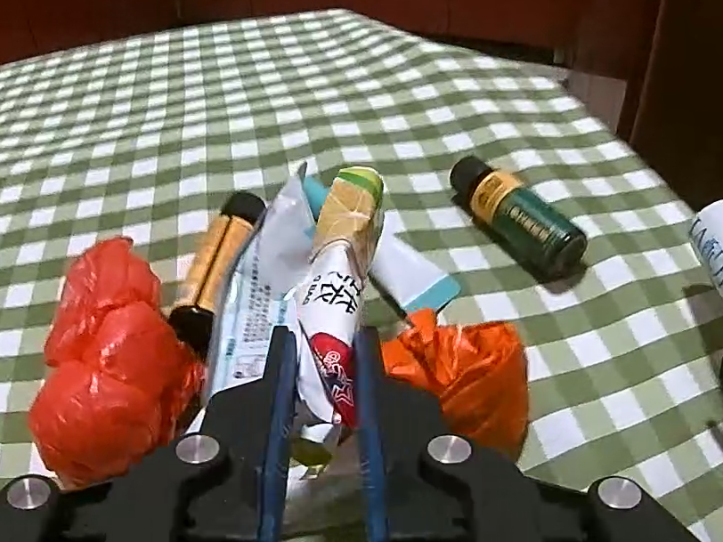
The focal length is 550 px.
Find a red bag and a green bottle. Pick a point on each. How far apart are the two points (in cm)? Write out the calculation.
Red bag: at (120, 384), depth: about 14.4 cm
Green bottle: at (521, 219), depth: about 21.1 cm
Gap across the image: about 14.4 cm
Depth gap = 21.1 - 14.4 = 6.7 cm
Distance = sqrt(gap across the image^2 + depth gap^2) = sqrt(14.4^2 + 6.7^2) = 15.9 cm
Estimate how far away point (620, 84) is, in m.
0.670
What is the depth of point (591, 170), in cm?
26.4
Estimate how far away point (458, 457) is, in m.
0.076
